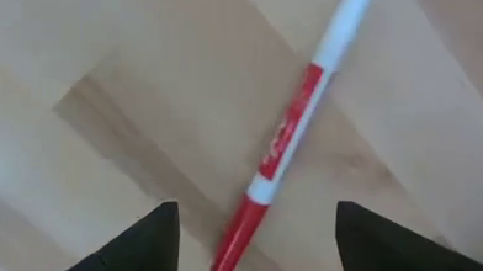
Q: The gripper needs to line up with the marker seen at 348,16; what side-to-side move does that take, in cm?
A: 3.4 cm right
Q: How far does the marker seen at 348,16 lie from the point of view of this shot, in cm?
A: 13.8 cm
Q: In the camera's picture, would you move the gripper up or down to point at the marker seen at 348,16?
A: Up
